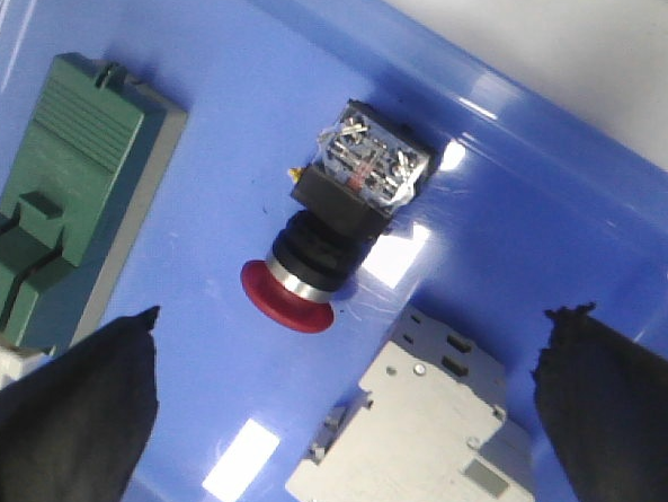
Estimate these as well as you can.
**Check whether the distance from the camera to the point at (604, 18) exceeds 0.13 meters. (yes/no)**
yes

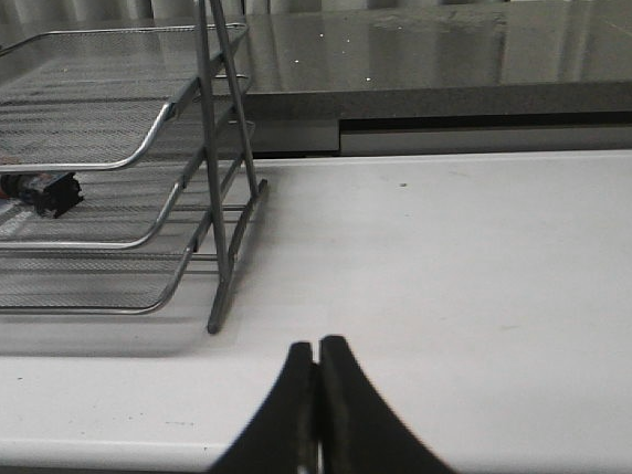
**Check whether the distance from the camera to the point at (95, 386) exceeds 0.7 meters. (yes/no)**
no

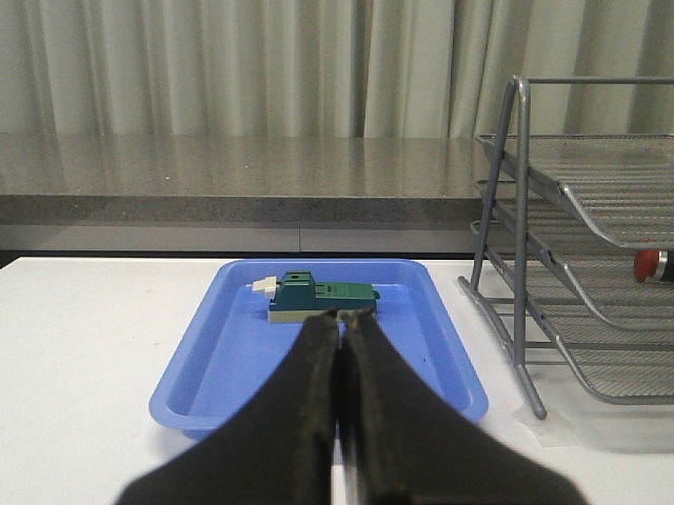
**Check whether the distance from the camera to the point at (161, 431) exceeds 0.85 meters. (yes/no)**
no

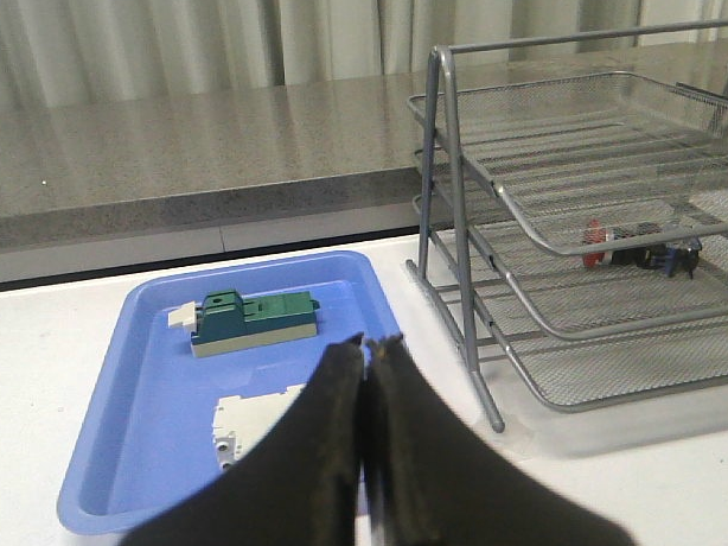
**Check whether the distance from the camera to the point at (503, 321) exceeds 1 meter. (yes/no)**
no

